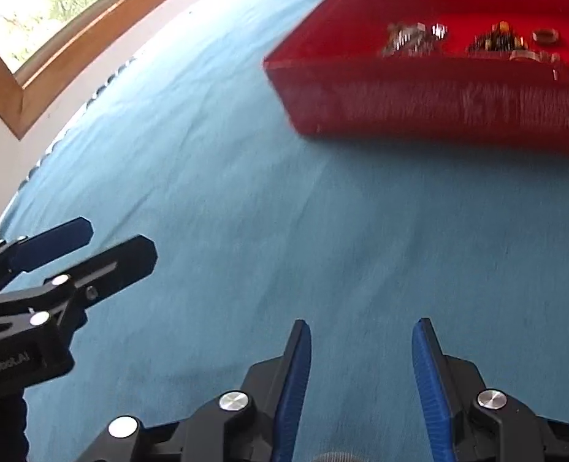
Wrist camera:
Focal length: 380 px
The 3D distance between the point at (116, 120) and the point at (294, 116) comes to 39.4 cm.
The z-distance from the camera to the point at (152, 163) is 38.7 cm.
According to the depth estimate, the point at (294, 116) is 27.9 cm from the camera.
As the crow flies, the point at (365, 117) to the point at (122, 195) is 26.9 cm.
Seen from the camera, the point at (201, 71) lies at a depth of 49.4 cm.
